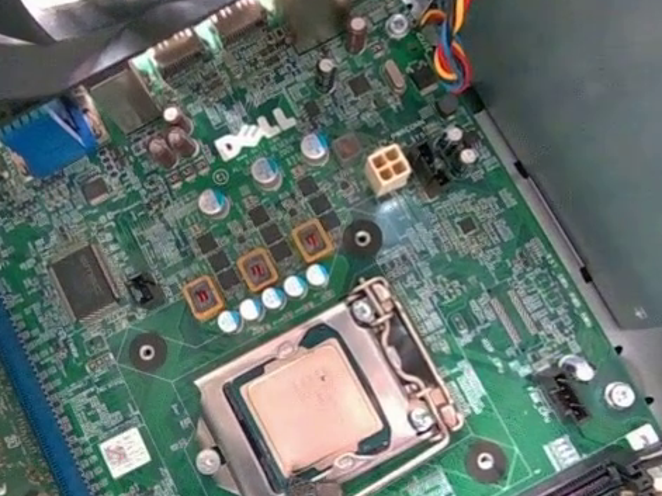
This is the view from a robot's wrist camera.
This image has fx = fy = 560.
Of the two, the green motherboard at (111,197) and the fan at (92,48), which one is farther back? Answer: The green motherboard.
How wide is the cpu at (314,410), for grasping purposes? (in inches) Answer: 1.3 in.
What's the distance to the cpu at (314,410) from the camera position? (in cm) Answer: 16.2 cm.
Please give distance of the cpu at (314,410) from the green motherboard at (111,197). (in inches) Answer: 3.7 in.
